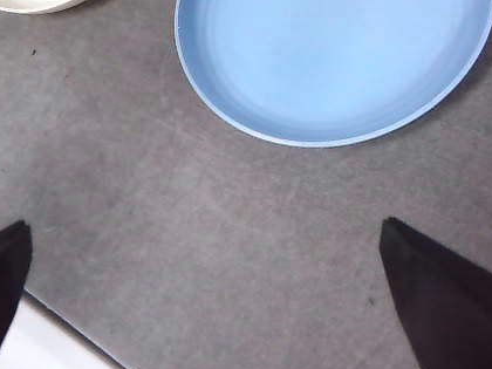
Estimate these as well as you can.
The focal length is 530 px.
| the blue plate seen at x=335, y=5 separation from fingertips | 26.5 centimeters |
